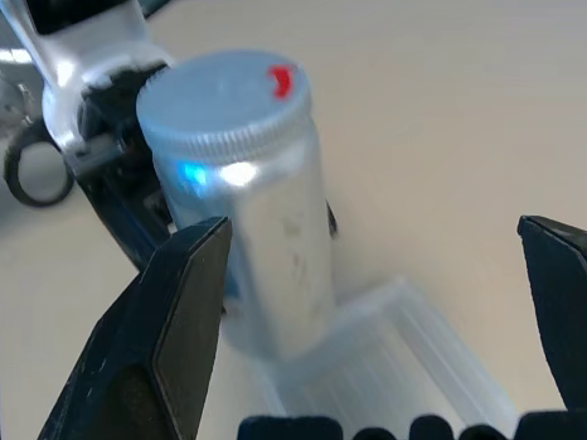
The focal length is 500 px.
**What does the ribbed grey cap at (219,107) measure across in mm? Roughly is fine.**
Around 50 millimeters.

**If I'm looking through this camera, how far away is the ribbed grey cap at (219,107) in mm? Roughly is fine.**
Around 147 millimeters.

